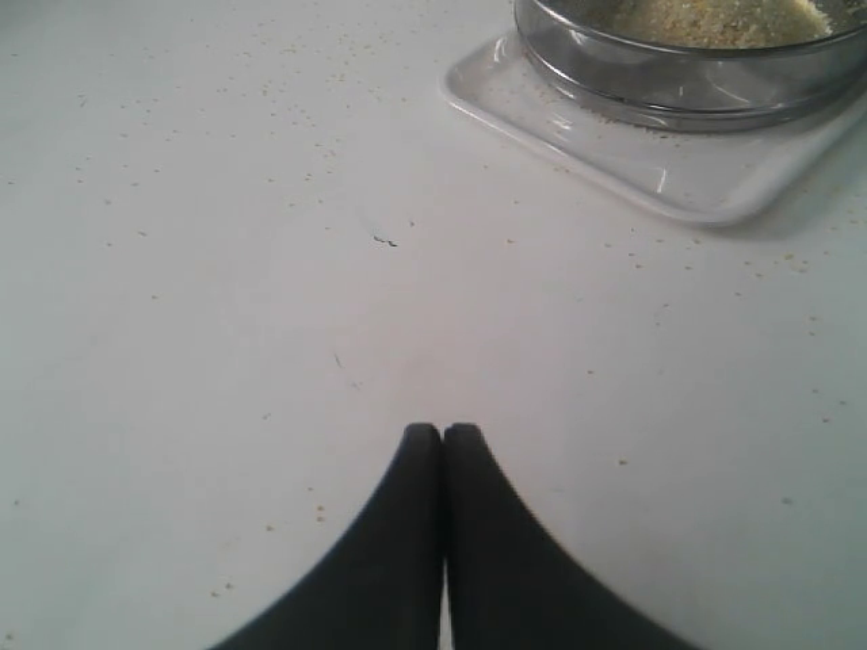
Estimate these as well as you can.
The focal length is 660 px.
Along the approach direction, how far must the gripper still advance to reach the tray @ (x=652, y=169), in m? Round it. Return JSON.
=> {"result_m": 0.22}
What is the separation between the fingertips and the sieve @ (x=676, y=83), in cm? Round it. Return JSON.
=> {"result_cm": 26}
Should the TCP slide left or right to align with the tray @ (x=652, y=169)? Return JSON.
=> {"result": "right"}
